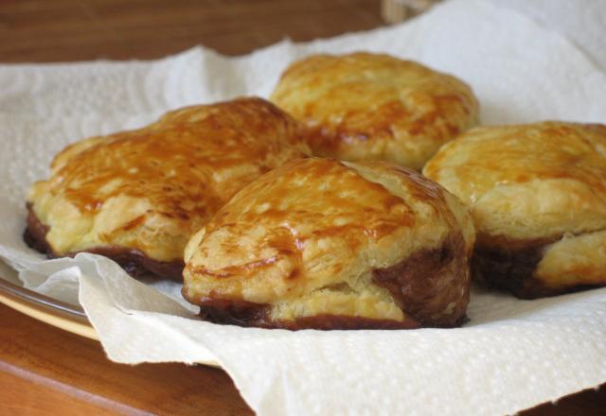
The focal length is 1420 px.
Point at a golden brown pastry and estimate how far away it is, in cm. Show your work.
Position in the image: (333, 251)
Edge pixels: (186, 257), (472, 243)
Apparent span = sqrt((472 - 186)**2 + (257 - 243)**2) = 286 px
Actual span ~ 7.8 cm
Depth = focal length * actual span / apparent span = 1420 * 7.8 / 286 = 38.7 cm
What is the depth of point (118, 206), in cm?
43.6
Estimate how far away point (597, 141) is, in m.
0.46
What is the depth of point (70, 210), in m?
0.44
